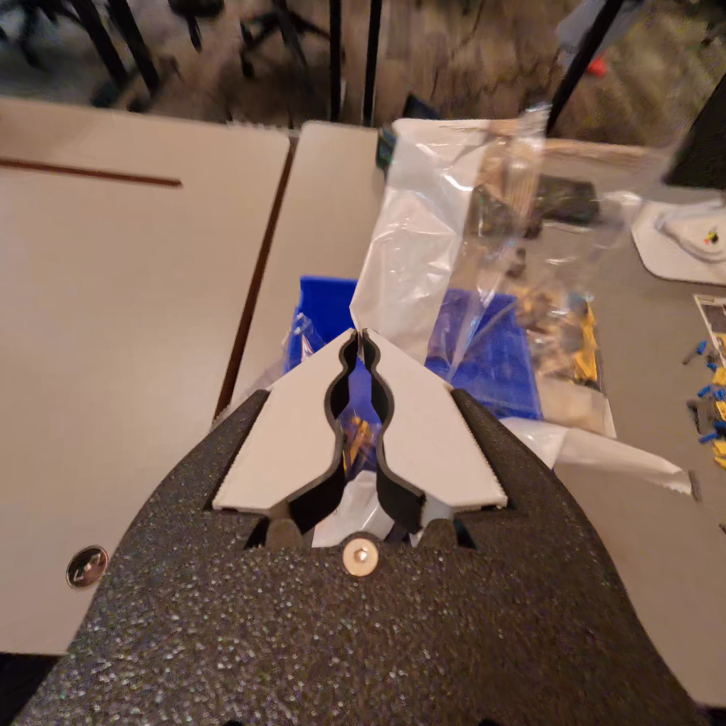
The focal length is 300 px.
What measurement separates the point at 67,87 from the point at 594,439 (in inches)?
109.00

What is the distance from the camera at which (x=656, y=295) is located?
0.449 metres

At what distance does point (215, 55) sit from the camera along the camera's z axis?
6.235 feet

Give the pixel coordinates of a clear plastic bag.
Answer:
(424, 243)

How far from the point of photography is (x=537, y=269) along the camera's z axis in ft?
1.479

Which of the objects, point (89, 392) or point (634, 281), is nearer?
point (89, 392)

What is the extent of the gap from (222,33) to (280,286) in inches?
108.51

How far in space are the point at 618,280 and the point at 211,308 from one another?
0.587 m

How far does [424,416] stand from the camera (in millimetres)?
86

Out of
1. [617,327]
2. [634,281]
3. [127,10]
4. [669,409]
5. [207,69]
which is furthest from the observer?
[207,69]

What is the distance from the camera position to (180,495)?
6.5 cm

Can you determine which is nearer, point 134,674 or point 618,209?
point 134,674

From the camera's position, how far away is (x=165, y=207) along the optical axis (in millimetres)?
472

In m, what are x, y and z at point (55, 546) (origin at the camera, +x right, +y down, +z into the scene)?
(-0.291, 0.173, 0.288)

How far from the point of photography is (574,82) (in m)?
1.560

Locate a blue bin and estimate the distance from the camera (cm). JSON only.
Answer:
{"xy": [487, 361], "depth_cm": 28.5}

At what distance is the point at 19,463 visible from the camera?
1.030ft

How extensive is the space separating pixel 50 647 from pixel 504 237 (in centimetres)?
46.3

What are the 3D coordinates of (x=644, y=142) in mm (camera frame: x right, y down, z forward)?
(1733, -1356, 1875)
